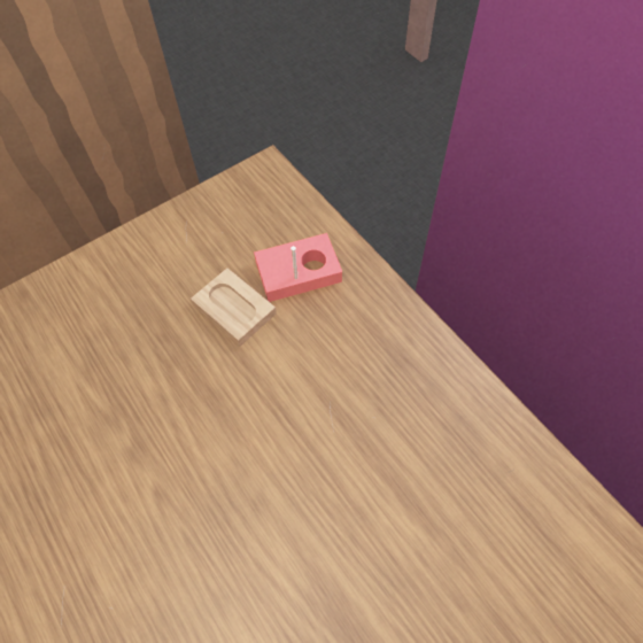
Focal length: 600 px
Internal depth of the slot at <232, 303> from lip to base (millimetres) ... 7
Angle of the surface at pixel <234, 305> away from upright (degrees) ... 90
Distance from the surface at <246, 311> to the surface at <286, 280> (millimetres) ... 52
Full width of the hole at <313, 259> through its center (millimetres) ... 26
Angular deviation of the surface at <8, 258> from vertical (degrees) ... 0
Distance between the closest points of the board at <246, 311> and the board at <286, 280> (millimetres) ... 4
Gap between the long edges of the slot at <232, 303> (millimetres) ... 26
